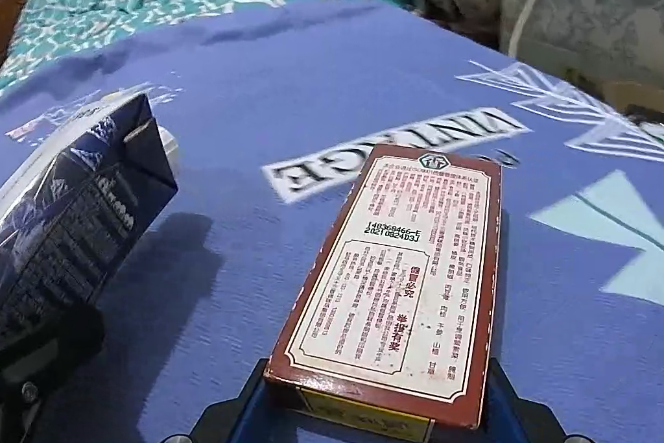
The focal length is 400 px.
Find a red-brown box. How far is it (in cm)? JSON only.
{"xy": [382, 344], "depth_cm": 10.4}
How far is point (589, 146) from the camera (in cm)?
22.6
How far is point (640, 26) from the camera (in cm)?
34.9
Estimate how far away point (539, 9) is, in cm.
45.0
